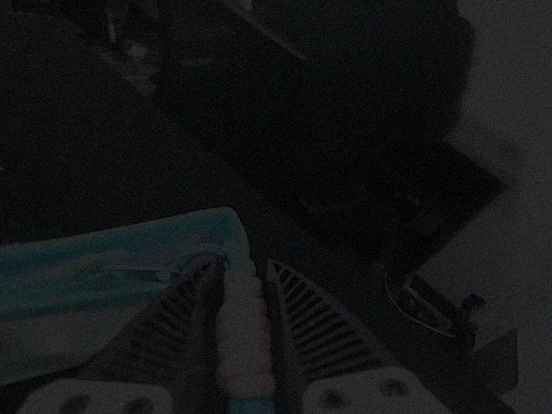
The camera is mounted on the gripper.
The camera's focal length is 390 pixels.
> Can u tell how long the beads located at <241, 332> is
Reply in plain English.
The length of the beads located at <241, 332> is about 0.038 m.
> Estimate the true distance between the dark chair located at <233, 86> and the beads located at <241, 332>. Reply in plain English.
Measured in 3D, the distance from the dark chair located at <233, 86> to the beads located at <241, 332> is 0.608 m.
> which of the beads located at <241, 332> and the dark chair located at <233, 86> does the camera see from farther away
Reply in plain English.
Between the beads located at <241, 332> and the dark chair located at <233, 86>, the object deeper in the scene is the dark chair.
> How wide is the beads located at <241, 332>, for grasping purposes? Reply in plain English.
A grasp on the beads located at <241, 332> requires a jaw opening of about 0.015 m.
